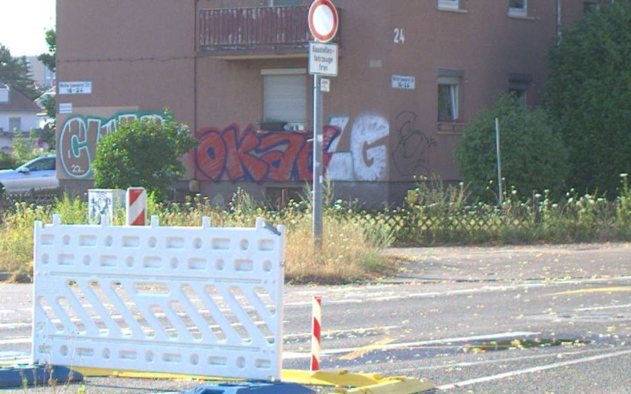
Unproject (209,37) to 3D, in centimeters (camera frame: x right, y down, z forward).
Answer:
(-246, -367, 5343)

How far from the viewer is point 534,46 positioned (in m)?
55.4

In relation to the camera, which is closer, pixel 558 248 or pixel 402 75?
pixel 558 248

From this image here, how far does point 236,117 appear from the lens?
53.1 meters

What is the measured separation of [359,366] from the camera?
17.0 m

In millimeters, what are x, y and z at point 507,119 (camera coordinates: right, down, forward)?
(4011, -1617, 48482)

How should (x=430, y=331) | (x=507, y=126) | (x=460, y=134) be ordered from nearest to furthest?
(x=430, y=331), (x=507, y=126), (x=460, y=134)

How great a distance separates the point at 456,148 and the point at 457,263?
20180 millimetres

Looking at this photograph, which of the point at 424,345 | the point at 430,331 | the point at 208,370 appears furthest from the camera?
the point at 430,331

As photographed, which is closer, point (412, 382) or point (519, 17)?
point (412, 382)

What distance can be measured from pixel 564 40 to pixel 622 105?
211 inches

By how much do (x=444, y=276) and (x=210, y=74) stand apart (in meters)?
23.4

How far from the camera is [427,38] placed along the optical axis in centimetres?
5117

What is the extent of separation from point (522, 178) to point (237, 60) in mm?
8300

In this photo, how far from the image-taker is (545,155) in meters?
48.1

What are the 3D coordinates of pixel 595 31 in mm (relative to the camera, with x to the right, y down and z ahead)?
(6387, -3761, 53141)

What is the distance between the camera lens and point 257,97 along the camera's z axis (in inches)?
2076

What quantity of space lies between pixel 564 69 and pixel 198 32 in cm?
934

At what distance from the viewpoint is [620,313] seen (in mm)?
23201

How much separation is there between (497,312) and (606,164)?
2837 cm

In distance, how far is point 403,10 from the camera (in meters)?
50.6

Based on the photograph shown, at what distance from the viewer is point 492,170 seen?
48.4 m

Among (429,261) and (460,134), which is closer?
(429,261)
